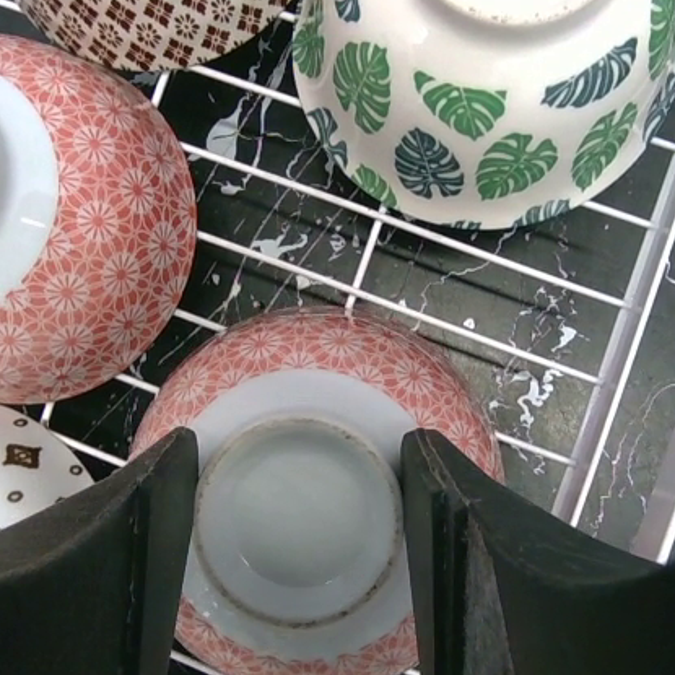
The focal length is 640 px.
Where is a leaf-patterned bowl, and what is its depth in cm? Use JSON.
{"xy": [485, 101], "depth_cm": 16.2}
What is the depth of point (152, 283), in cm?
19.1
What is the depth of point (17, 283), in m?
0.166
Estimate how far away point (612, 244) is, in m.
0.242
